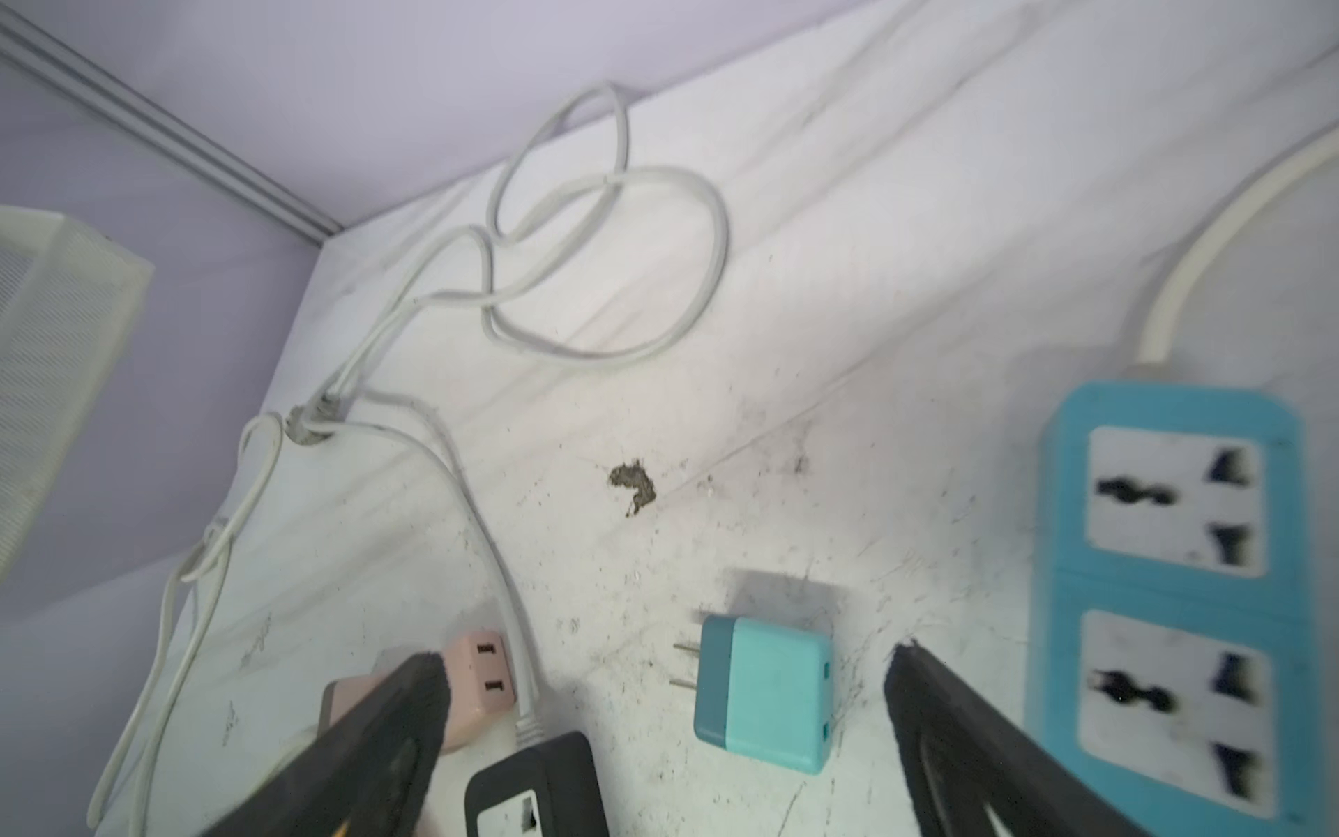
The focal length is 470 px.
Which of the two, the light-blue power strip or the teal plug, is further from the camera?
teal plug
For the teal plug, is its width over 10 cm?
no
